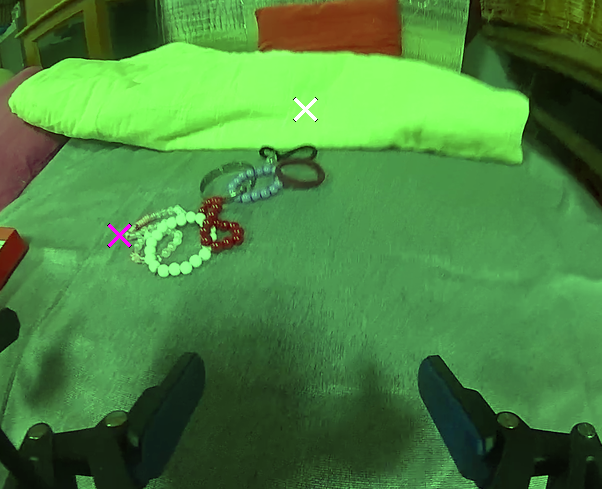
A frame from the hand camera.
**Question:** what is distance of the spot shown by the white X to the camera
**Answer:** Roughly 383 mm from the viewpoint.

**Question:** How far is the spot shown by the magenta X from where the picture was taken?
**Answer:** Estimated at 268 mm.

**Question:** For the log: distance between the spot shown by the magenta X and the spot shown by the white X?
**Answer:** Roughly 276 mm in a straight line.

